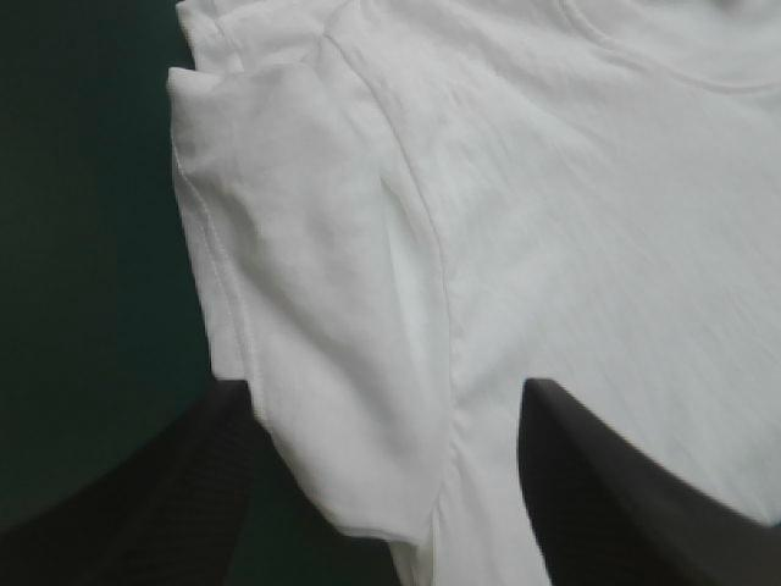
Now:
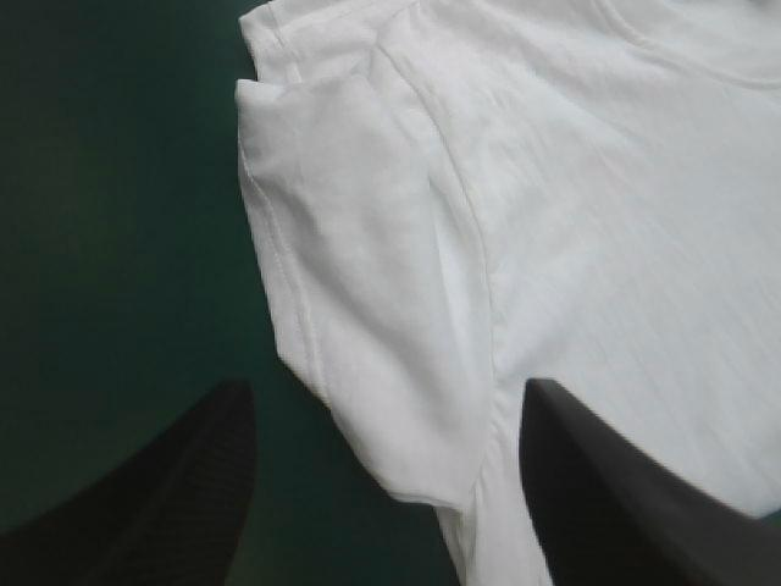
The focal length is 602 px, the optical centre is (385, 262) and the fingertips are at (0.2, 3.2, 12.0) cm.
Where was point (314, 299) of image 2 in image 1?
[254, 311]
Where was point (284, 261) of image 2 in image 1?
[222, 269]
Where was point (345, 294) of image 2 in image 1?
[289, 305]
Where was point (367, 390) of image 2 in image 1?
[312, 411]
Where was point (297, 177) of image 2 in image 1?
[235, 175]
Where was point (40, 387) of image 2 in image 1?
out of view
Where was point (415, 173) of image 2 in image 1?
[366, 172]
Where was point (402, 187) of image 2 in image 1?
[351, 186]
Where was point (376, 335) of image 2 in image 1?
[322, 349]
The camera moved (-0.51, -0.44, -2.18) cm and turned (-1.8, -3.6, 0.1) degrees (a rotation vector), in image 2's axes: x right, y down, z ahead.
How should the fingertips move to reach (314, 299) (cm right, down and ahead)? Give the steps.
Same point in image 1: (254, 311)
Lens distortion: small
With the camera's turn undone = (254, 311) rotated by (1.8, 3.6, -0.1) degrees = (293, 292)
Parallax in x = 293 - 314 = -21 px
Pixels from centre = 293 - 385 = -92 px
Depth = (focal length * move right - pixels from centre * move ahead) / parallax = (602 * (-0.51) - (-92) * (-2.18)) / (-21) = (-307.02 - 200.56) / (-21) = -507.58 / (-21) = 24.2 cm
Right of the camera = (x - centre x) * depth / focal length = (314 - 385) * 24.2 / 602 = -2.9 cm
Down from the camera = (y - centre y) * depth / focal length = (299 - 262) * 24.2 / 602 = 1.5 cm
Offset = (right, down, depth) - fingertips = (-2.9, 1.5, 24.2) - (0.2, 3.2, 12.0) = (-3.1, -1.7, 12.2) cm
Would closing now pinch that exact spot? no
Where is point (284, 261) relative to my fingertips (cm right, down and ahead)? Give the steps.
Same point in image 1: (222, 269)
Lens distortion: small
With the camera's turn undone = (222, 269) rotated by (1.8, 3.6, -0.1) degrees = (262, 250)
Parallax in x = 262 - 284 = -22 px
Pixels from centre = 262 - 385 = -123 px
Depth = (focal length * move right - pixels from centre * move ahead) / parallax = (602 * (-0.51) - (-123) * (-2.18)) / (-22) = (-307.02 - 268.14) / (-22) = -575.16 / (-22) = 26.1 cm
Right of the camera = (x - centre x) * depth / focal length = (284 - 385) * 26.1 / 602 = -4.4 cm
Down from the camera = (y - centre y) * depth / focal length = (261 - 262) * 26.1 / 602 = 0.0 cm
Offset = (right, down, depth) - fingertips = (-4.4, 0.0, 26.1) - (0.2, 3.2, 12.0) = (-4.6, -3.2, 14.1) cm
Would closing now pinch that exact spot? no
